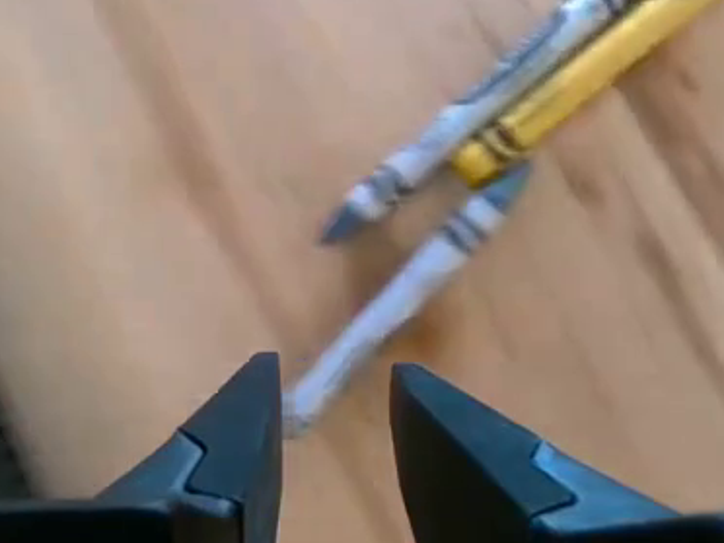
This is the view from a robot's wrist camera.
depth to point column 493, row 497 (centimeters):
7
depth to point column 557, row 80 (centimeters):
14
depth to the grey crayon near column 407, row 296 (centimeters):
14
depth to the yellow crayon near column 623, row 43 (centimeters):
14
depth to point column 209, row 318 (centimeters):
16
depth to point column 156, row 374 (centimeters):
16
